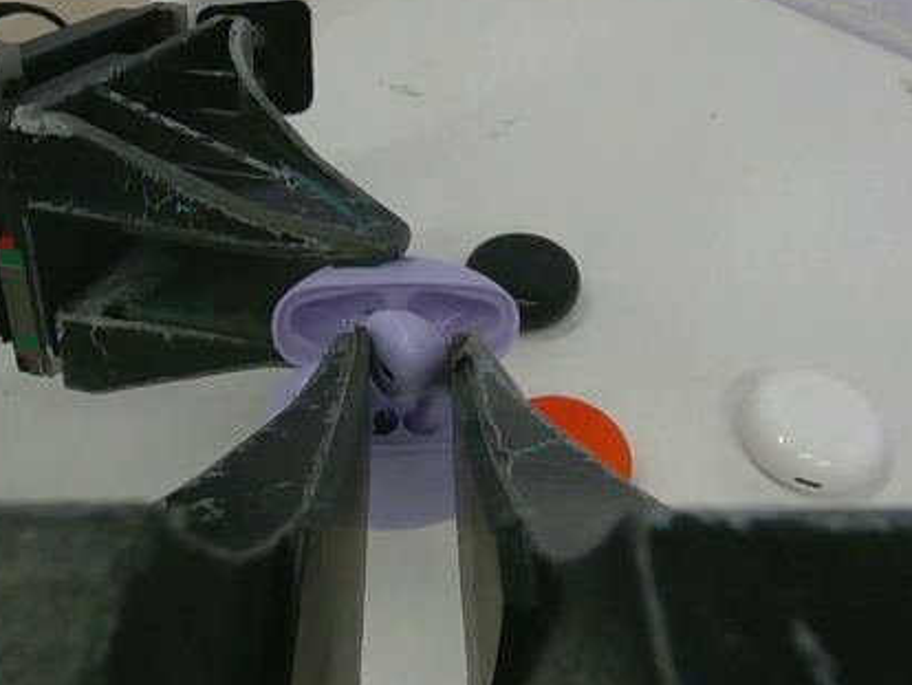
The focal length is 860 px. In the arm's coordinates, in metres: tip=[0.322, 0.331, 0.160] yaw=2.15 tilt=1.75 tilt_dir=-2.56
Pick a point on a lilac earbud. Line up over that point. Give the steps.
Lilac earbud: at (408, 346)
Going straight down, the gripper lands at: (414, 348)
Offset right in the picture ≈ -0.001 m
Offset up in the picture ≈ -0.002 m
Picture right, in the arm's axes = (cos(yaw), sin(yaw)) = (cos(2.15), sin(2.15)) = (-0.547, 0.837)
Picture up, in the arm's axes = (-sin(yaw), cos(yaw)) = (-0.837, -0.547)
Move = offset right * picture right + offset up * picture up = -0.001 * (-0.547, 0.837) + (-0.002) * (-0.837, -0.547) = (0.002, 0.000) m
Target = tip + move = (0.322, 0.331) + (0.002, 0.000) = (0.324, 0.331) m
Length of the move = sqrt(0.002^2 + 0.000^2) = 0.002 m
Lined up before the move (within 0.02 m)? 0.002 < 0.02, so yes
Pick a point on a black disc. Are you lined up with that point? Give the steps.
Black disc: at (529, 265)
Going straight down, the gripper lands at: (414, 348)
Offset right in the picture ≈ 0.050 m
Offset up in the picture ≈ 0.166 m
Picture right, in the arm's axes = (cos(yaw), sin(yaw)) = (cos(2.15), sin(2.15)) = (-0.547, 0.837)
Picture up, in the arm's axes = (-sin(yaw), cos(yaw)) = (-0.837, -0.547)
Move = offset right * picture right + offset up * picture up = 0.050 * (-0.547, 0.837) + 0.166 * (-0.837, -0.547) = (-0.166, -0.049) m
Target = tip + move = (0.322, 0.331) + (-0.166, -0.049) = (0.156, 0.282) m
Length of the move = sqrt((-0.166)^2 + (-0.049)^2) = 0.173 m
Lined up (within 0.02 m)? 0.173 >= 0.02, so no
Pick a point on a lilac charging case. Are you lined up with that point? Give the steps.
Lilac charging case: at (413, 470)
Going straight down, the gripper lands at: (414, 348)
Offset right in the picture ≈ 0.000 m
Offset up in the picture ≈ -0.007 m
Picture right, in the arm's axes = (cos(yaw), sin(yaw)) = (cos(2.15), sin(2.15)) = (-0.547, 0.837)
Picture up, in the arm's axes = (-sin(yaw), cos(yaw)) = (-0.837, -0.547)
Move = offset right * picture right + offset up * picture up = 0.000 * (-0.547, 0.837) + (-0.007) * (-0.837, -0.547) = (0.006, 0.004) m
Target = tip + move = (0.322, 0.331) + (0.006, 0.004) = (0.328, 0.335) m
Length of the move = sqrt(0.006^2 + 0.004^2) = 0.007 m
Lined up (within 0.02 m)? 0.007 < 0.02, so yes
